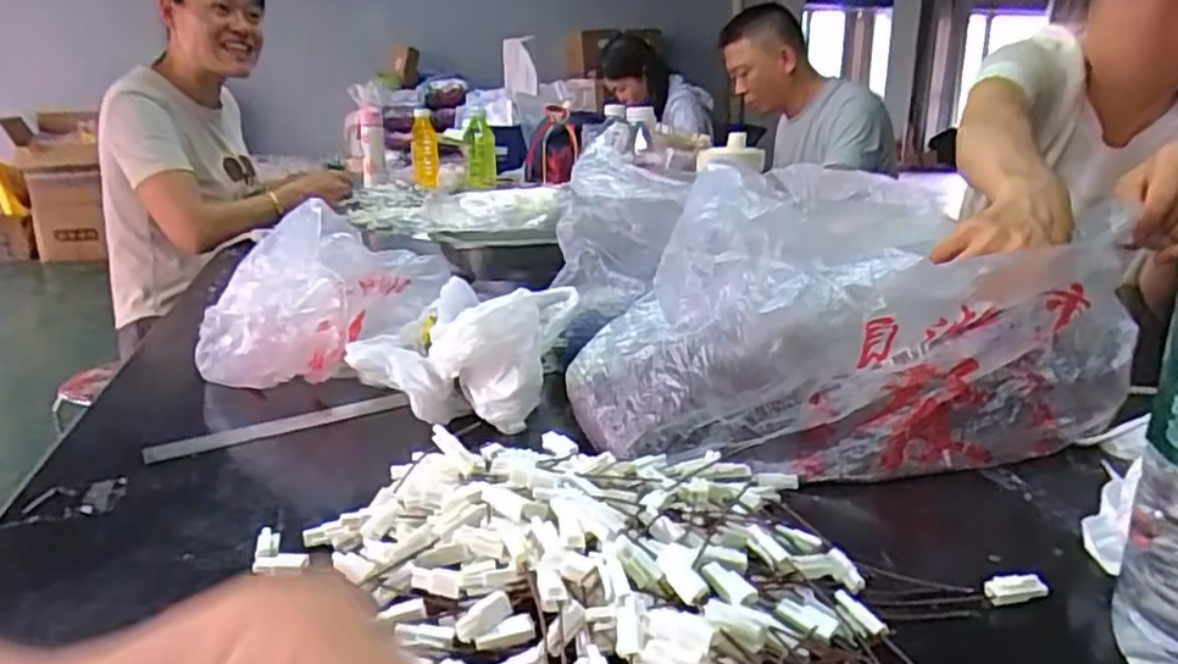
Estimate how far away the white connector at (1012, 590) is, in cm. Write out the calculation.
Endpoints: (982, 592), (1047, 585)
Actual size ≈ 3.1 cm
Apparent size = √((1047 − 982)² + (592 − 585)²) = 65 px
Focal length ≈ 780 px
Distance = focal length × actual size ÷ apparent size = 780 × 3.1 ÷ 65 = 37.2 cm
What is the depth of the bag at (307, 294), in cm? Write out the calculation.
Endpoints: (217, 384), (404, 250)
Actual size ≈ 20.1 cm
Apparent size = √((404 − 217)² + (384 − 250)²) = 230 px
Distance = focal length × actual size ÷ apparent size = 780 × 20.1 ÷ 230 = 68.2 cm
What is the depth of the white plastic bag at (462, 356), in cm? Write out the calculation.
Endpoints: (346, 347), (551, 347)
Actual size ≈ 16.1 cm
Apparent size = 551 − 346 = 205 px
Distance = focal length × actual size ÷ apparent size = 780 × 16.1 ÷ 205 = 61.3 cm
